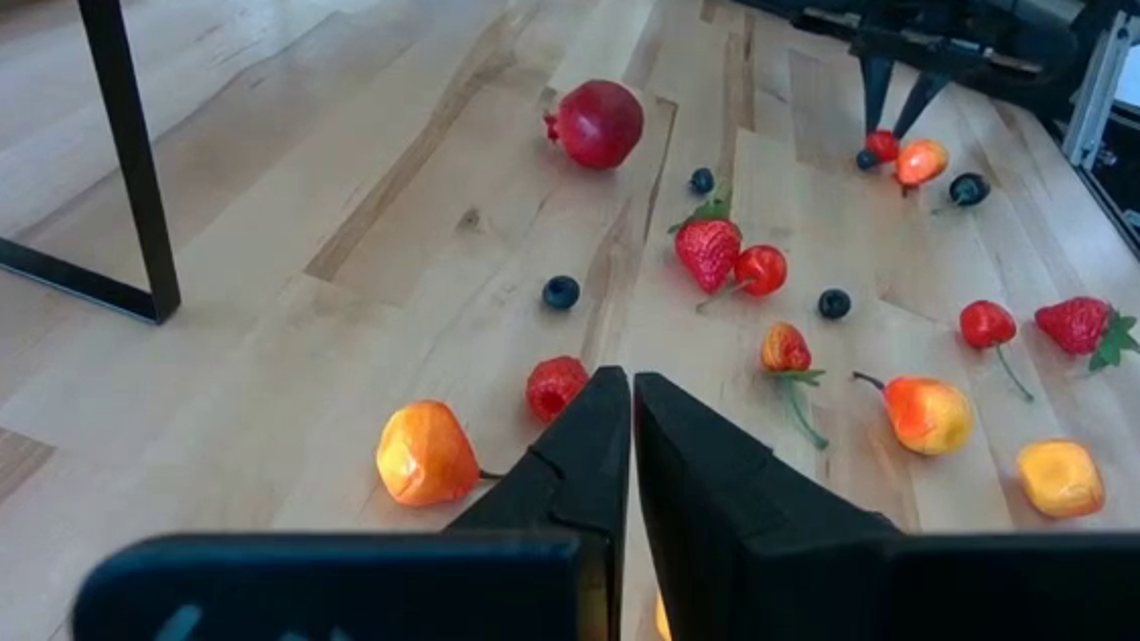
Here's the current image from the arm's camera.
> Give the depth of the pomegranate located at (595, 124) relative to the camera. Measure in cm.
Around 36.1 cm.
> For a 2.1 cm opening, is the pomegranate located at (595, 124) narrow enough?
No
